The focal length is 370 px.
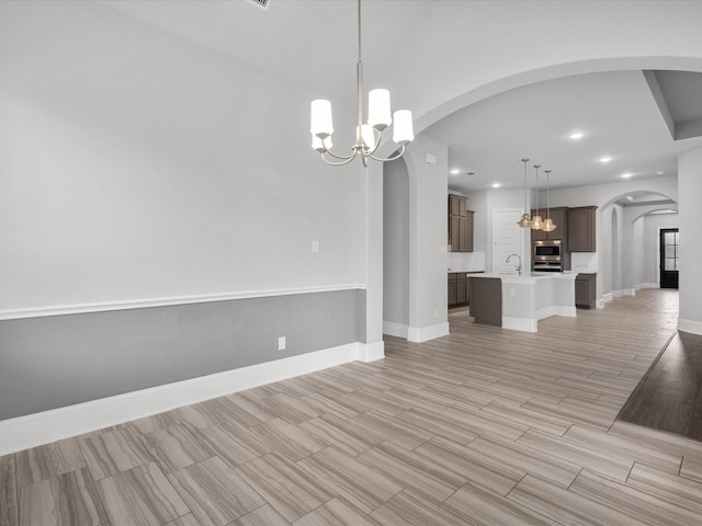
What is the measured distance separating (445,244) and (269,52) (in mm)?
3739

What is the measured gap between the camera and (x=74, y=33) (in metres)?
2.61

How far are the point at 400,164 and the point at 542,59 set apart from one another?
2797mm

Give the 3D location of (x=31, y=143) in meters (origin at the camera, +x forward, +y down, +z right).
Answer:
(2.46, -0.79, -2.11)

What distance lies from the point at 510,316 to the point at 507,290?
0.44 metres

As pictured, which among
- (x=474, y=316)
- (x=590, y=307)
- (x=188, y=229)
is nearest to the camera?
(x=188, y=229)

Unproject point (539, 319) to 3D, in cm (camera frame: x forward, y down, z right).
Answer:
(734, 111, 370)

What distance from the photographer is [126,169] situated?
283cm

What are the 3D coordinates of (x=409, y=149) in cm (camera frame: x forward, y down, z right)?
(525, -160, 83)

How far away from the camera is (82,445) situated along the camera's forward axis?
2.47 m

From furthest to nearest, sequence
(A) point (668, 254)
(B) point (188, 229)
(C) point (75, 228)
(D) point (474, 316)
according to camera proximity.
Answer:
(A) point (668, 254) > (D) point (474, 316) > (B) point (188, 229) > (C) point (75, 228)

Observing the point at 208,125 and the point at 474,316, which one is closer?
the point at 208,125

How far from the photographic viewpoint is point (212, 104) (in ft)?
10.8

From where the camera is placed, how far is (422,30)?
3.81 metres

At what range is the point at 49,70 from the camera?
2.52 m

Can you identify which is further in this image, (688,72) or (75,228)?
(688,72)

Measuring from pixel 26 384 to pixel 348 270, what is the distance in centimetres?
296

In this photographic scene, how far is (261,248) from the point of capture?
361cm

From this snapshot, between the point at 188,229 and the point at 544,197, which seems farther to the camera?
the point at 544,197

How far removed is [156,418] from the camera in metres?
2.89

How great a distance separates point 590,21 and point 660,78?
2.25 m

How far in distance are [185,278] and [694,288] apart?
771 cm

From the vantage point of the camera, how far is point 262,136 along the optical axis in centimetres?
361
